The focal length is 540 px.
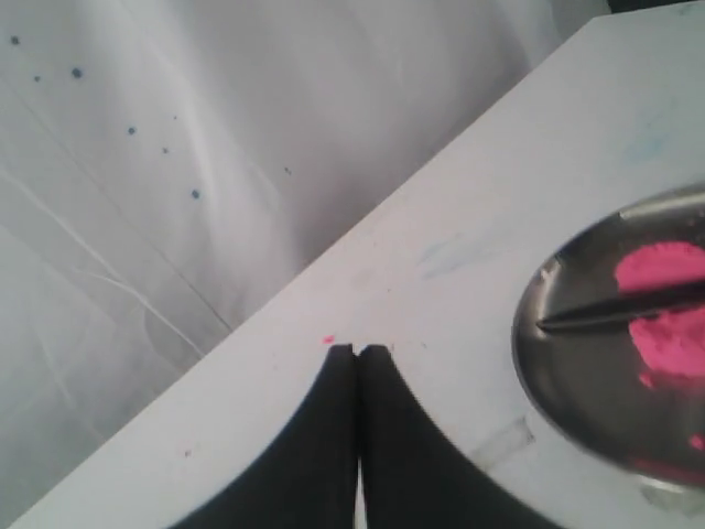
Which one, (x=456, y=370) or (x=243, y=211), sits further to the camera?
(x=243, y=211)

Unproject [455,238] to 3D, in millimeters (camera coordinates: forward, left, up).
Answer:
(565, -109, 2)

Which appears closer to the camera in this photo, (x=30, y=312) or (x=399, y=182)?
(x=30, y=312)

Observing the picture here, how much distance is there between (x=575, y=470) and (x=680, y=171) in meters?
0.288

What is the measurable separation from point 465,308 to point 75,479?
43.5cm

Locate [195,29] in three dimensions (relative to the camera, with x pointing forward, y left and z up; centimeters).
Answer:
(58.1, 16.5, 22.4)

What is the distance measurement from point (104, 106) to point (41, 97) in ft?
0.181

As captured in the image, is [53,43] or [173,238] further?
[173,238]

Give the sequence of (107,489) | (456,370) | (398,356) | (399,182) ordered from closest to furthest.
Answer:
(456,370)
(398,356)
(107,489)
(399,182)

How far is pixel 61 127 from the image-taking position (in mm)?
540

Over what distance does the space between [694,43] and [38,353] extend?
0.809 metres

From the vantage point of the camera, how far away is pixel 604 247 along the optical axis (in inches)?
17.17

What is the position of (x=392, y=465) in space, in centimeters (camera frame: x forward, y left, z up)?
(7.2, -0.6, -3.0)

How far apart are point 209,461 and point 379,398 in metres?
0.438

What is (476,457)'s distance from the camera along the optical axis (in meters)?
0.352

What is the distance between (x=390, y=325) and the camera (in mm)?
504

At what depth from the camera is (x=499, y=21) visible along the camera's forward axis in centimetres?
79.4

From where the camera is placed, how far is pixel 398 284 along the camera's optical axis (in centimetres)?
55.0

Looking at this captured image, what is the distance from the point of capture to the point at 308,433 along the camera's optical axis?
0.081 metres

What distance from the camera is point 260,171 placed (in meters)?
0.655

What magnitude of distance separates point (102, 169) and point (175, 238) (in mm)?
107

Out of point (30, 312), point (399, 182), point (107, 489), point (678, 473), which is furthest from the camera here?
point (399, 182)

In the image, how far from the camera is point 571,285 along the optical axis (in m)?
0.426
